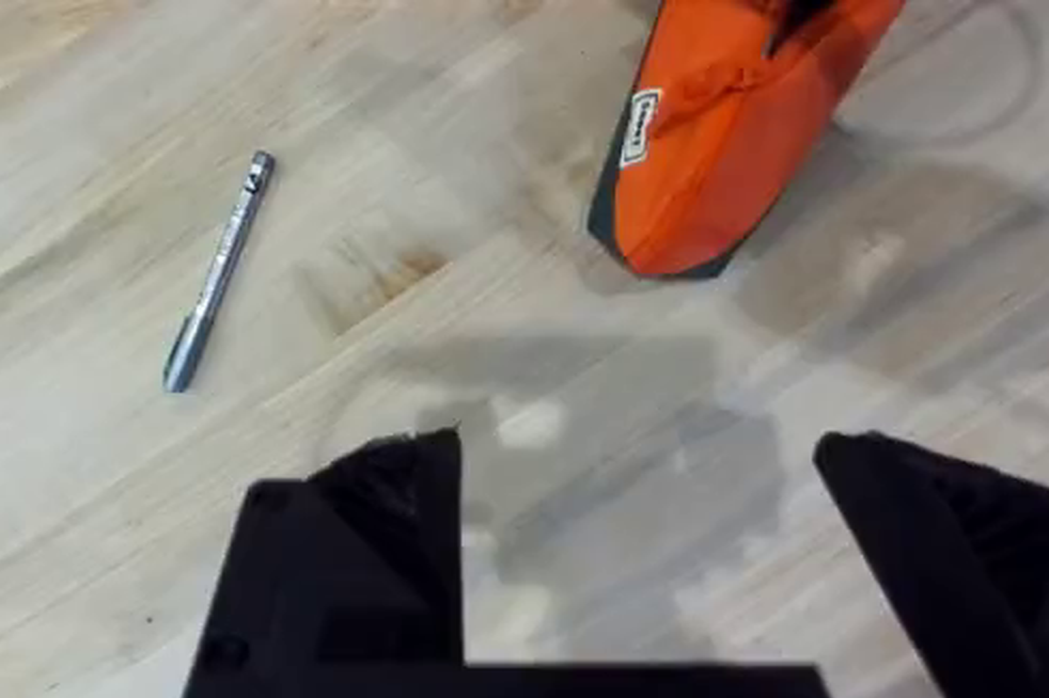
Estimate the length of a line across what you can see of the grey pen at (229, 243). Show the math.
Real size ≈ 14.3 cm
Edges: (171, 390), (266, 153)
Size in the image = sqrt((266 - 171)^2 + (390 - 153)^2) = 255 px
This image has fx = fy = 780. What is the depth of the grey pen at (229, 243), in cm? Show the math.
Distance = focal length * real size / size in the image = 780 * 14.3 / 255 = 43.7 cm
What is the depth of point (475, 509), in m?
0.43
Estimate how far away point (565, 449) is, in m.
0.43
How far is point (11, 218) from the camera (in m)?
0.45
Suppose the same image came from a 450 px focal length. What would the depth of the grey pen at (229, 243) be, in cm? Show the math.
Distance = focal length * real size / size in the image = 450 * 14.3 / 255 = 25.2 cm
